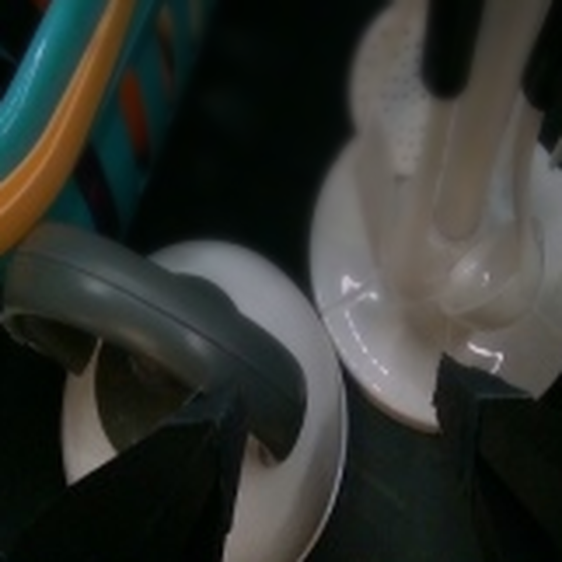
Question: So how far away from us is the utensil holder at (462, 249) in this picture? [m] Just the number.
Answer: 0.218

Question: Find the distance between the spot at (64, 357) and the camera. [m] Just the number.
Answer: 0.207

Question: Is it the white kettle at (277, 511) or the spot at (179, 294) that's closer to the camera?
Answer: spot at (179, 294)

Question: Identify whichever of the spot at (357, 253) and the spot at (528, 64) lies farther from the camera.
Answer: spot at (357, 253)

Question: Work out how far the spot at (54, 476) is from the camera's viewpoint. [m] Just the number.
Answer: 0.265

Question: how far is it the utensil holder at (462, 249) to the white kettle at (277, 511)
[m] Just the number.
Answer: 0.106

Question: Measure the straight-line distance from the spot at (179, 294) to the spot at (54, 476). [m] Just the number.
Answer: 0.152

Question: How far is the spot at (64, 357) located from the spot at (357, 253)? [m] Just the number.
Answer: 0.138

